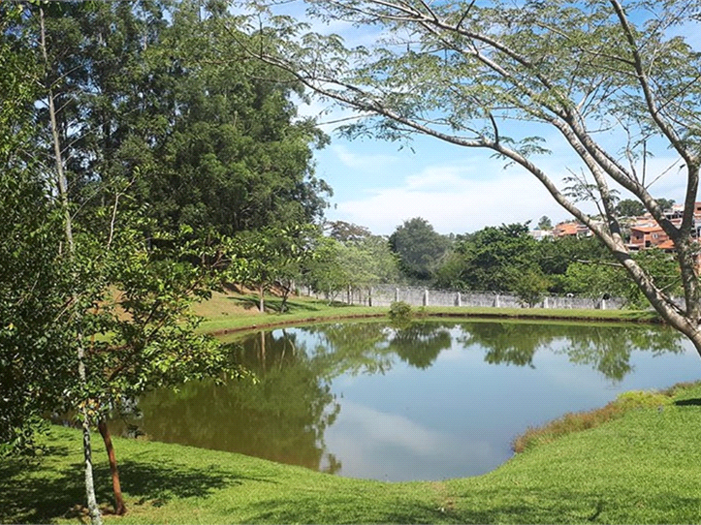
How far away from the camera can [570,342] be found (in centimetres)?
2370

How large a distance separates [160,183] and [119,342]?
25569 mm

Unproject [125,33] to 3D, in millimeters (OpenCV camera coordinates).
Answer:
(-8883, -9088, 27851)

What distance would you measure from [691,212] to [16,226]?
4.00m

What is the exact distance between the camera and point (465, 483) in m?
7.18

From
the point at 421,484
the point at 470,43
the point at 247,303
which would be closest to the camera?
the point at 470,43

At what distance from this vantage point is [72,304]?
4.70 m

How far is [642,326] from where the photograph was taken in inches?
1113

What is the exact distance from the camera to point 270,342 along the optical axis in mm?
24048

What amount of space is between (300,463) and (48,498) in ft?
12.9

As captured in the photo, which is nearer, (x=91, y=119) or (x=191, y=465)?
(x=191, y=465)

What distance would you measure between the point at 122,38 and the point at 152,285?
79.2 feet

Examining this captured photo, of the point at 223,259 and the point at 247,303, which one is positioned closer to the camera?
the point at 223,259

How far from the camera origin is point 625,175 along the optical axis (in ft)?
13.8

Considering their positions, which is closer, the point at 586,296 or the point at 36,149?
the point at 36,149

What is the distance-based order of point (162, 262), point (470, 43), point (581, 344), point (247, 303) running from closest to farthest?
1. point (470, 43)
2. point (162, 262)
3. point (581, 344)
4. point (247, 303)

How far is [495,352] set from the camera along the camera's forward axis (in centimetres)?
2149

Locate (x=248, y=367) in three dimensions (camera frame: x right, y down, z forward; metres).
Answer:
(-2.53, 2.63, 17.38)

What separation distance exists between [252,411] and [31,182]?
8.56 m

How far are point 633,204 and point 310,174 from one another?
111 ft

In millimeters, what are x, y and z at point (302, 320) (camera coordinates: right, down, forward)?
(-2169, 2608, 31211)

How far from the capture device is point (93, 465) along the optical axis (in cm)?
749

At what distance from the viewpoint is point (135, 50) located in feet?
91.1
